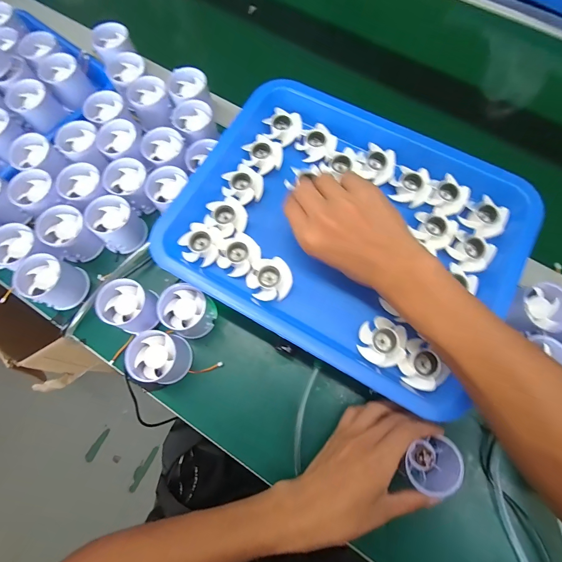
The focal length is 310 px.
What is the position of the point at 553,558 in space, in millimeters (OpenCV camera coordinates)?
(265, 270, 303)

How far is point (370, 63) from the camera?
0.970 m

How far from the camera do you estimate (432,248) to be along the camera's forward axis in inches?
12.64

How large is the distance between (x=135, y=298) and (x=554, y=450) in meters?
0.377

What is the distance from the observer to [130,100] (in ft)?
1.382

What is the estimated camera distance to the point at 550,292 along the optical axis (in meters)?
0.336

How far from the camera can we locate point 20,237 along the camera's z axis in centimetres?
37.5

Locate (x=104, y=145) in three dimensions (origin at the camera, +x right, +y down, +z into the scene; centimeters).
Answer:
(-22.9, -17.7, 40.5)

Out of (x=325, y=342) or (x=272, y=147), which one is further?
(x=272, y=147)

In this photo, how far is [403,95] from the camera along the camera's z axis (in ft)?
3.284

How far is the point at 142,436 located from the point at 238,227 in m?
0.993

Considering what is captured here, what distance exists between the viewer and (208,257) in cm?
32.4

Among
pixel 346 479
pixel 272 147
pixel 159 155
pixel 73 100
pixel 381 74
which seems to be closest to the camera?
pixel 346 479

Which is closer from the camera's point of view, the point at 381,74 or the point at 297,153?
the point at 297,153

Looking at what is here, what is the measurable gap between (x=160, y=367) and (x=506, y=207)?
0.399 metres

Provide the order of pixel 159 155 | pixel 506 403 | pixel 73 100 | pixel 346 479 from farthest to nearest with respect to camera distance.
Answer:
pixel 73 100 → pixel 159 155 → pixel 346 479 → pixel 506 403

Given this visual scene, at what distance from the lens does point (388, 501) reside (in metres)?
0.276

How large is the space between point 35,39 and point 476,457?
79.8 cm

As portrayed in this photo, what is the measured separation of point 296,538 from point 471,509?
0.648 ft

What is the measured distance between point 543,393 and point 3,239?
1.753ft

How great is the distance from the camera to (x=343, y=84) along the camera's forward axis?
1.050 metres

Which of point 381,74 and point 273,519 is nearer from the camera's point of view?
point 273,519

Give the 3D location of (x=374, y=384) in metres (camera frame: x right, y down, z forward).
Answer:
(0.083, 0.092, 0.277)
